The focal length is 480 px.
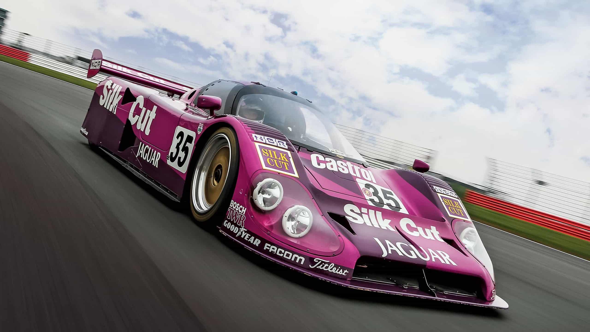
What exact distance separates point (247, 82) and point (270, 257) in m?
2.42

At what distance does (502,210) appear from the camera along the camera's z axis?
10523 millimetres

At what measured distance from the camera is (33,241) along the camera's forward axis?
2277 millimetres

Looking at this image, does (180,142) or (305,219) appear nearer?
(305,219)

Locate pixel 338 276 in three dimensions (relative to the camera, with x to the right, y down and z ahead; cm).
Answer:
(23, 58, 254)

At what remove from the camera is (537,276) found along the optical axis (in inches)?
176

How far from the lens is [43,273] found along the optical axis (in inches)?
76.4

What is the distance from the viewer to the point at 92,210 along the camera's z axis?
3.04 meters

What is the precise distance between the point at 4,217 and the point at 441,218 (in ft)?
9.07

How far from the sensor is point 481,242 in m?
3.53

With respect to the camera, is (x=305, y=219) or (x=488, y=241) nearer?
(x=305, y=219)

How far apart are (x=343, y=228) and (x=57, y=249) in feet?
4.85

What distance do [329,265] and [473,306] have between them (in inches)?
39.4

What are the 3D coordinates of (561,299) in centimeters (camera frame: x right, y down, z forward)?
(210, 105, 380)

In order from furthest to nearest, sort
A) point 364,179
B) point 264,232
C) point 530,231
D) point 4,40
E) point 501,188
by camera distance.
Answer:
point 4,40, point 501,188, point 530,231, point 364,179, point 264,232

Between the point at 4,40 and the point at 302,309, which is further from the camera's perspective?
the point at 4,40

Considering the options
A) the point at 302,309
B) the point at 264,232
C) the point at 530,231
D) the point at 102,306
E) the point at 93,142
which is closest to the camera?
the point at 102,306

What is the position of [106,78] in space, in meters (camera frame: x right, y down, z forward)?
(-2.21, -1.03, 5.64)

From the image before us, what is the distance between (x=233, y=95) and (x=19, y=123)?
3.03 m

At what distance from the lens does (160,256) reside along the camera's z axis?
2.49 m

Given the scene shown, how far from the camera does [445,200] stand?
12.3 ft

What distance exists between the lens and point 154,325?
1.72m

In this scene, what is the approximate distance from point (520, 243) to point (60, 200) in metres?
5.81
